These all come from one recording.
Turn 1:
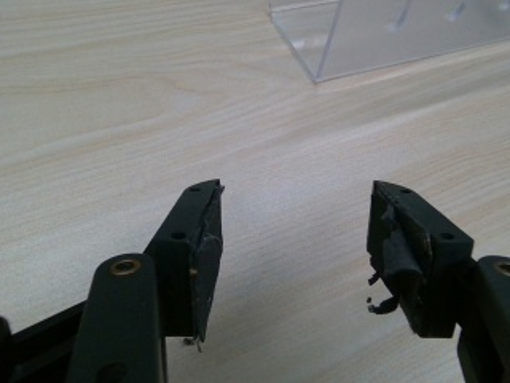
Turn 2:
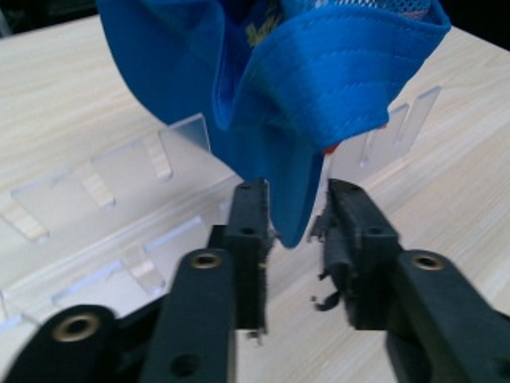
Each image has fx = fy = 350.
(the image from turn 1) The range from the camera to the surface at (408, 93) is 19 centimetres.
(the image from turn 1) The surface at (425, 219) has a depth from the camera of 8 centimetres.
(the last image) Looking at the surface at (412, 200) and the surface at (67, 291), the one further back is the surface at (412, 200).
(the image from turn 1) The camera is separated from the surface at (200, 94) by 18 centimetres.
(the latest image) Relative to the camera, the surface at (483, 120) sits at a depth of 32 centimetres.
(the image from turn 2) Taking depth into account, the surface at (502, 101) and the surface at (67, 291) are 41 centimetres apart.
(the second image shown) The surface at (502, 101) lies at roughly 34 centimetres from the camera.
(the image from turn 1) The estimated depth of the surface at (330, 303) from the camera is 13 centimetres.
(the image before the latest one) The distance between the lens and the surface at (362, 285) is 13 centimetres.
